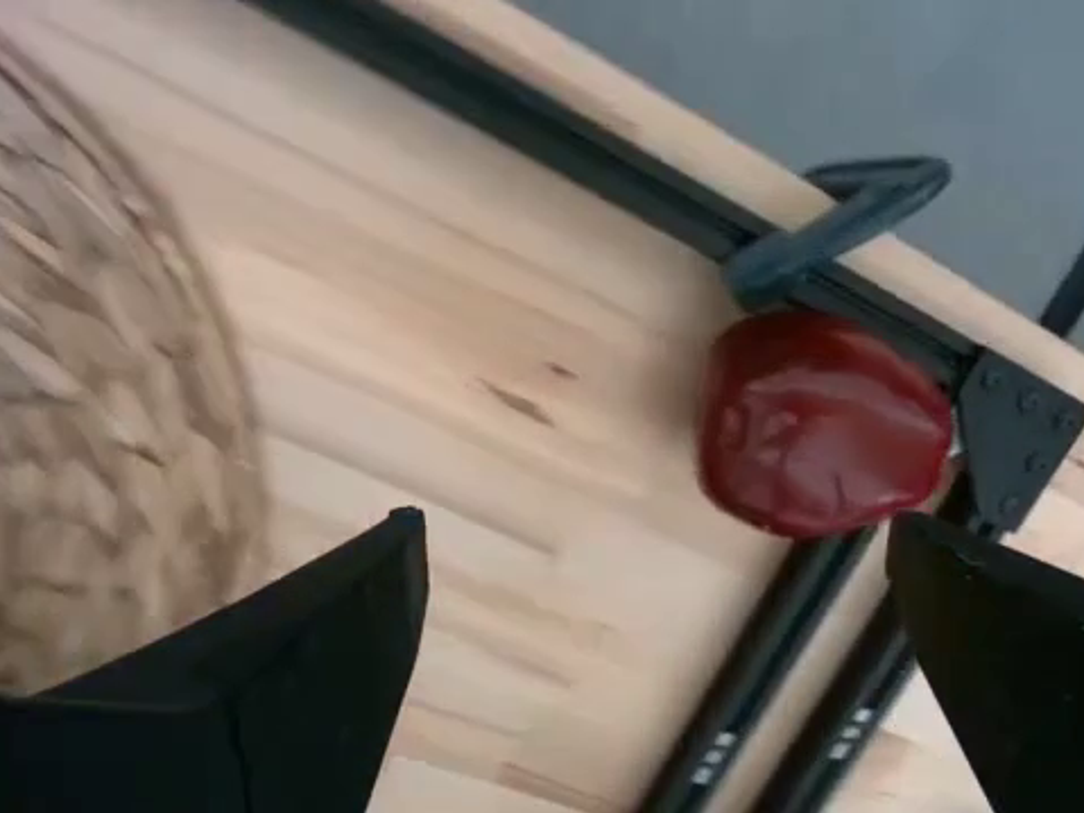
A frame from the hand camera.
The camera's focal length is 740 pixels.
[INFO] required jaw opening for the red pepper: 83 mm.
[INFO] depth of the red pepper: 236 mm.
